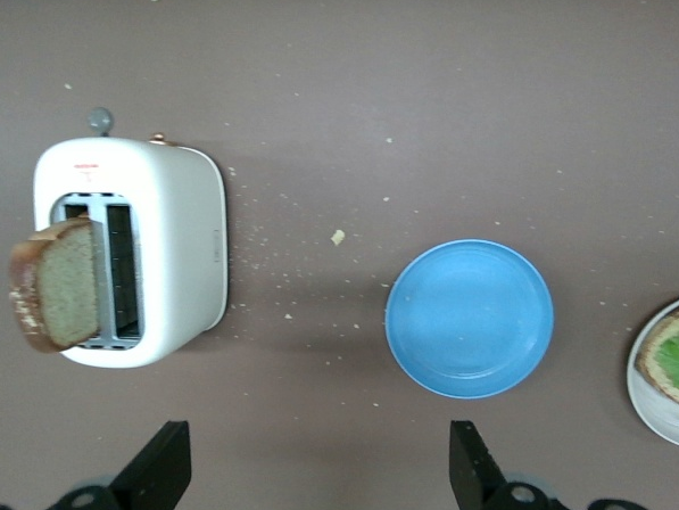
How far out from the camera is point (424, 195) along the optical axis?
1.748 feet

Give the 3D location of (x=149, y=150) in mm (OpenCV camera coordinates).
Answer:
(-176, -96, 413)

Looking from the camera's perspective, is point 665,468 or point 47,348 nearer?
point 47,348

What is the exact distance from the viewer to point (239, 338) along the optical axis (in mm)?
583

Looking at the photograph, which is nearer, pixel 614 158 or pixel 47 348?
pixel 47 348

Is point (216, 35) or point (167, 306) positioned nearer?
point (167, 306)

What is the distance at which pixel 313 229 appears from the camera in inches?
21.77

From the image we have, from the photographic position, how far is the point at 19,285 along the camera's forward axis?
340 mm

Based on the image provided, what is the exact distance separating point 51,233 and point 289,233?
25.7cm

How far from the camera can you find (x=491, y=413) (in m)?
0.560

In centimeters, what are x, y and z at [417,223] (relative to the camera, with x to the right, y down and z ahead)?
(9.6, -3.8, 53.8)

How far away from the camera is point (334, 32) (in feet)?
1.703

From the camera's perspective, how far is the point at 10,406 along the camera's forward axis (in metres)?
0.635

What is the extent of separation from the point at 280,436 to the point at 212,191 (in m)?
0.337

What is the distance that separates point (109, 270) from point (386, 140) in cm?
33.1

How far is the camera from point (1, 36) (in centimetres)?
56.3

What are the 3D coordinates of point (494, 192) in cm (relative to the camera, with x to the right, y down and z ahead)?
(18.5, -7.4, 52.4)

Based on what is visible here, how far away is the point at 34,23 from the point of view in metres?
0.557

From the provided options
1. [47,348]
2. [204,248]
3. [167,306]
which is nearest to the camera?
[47,348]

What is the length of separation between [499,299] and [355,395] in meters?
0.222

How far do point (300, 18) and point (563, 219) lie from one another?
39.1cm

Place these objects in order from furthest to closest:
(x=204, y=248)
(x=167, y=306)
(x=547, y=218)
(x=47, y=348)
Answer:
(x=547, y=218) > (x=204, y=248) > (x=167, y=306) > (x=47, y=348)

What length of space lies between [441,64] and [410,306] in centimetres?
28.9
